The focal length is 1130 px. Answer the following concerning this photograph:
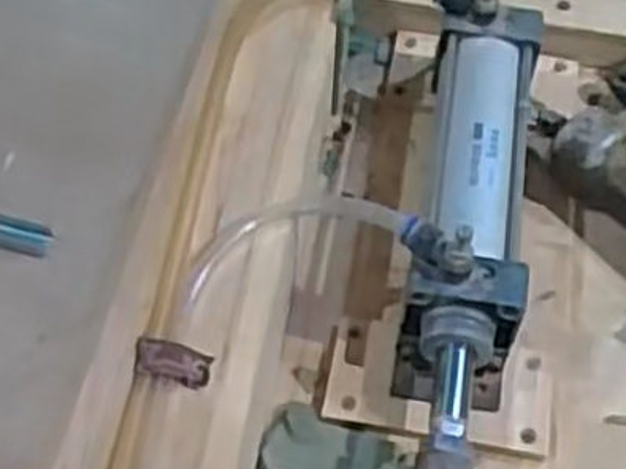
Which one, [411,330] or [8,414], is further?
[411,330]

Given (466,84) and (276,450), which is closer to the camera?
(276,450)

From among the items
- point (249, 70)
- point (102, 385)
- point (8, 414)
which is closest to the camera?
point (8, 414)

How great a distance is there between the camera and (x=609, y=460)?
23.61 inches

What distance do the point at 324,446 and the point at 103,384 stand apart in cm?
14.7

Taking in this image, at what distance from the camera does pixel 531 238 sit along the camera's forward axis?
0.677m

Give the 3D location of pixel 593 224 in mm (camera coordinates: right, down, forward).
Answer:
(172, -6, 684)

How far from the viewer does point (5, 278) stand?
0.468m

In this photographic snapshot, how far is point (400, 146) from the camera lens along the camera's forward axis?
2.333ft

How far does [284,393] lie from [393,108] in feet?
0.710

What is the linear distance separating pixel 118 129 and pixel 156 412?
0.421 feet

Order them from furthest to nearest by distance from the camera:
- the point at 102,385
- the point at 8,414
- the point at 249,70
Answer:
the point at 249,70 → the point at 102,385 → the point at 8,414

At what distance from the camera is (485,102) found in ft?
2.113

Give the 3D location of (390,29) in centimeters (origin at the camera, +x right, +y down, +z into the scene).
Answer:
(5.2, -13.8, 75.7)

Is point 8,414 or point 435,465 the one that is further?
point 435,465

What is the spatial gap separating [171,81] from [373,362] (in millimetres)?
193

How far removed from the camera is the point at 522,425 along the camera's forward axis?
601mm

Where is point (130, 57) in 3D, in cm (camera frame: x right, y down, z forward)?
(-8.6, -8.3, 53.5)

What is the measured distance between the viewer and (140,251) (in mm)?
509

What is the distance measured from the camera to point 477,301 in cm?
56.5

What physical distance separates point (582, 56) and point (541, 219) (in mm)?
135

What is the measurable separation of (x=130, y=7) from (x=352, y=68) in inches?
8.79

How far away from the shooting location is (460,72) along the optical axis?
66.0 cm
